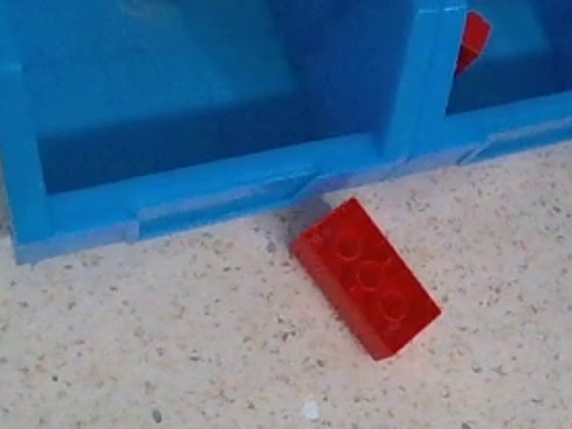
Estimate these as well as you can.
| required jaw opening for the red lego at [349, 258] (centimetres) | 4 |
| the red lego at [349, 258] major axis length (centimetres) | 6 |
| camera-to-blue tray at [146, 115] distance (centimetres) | 35 |
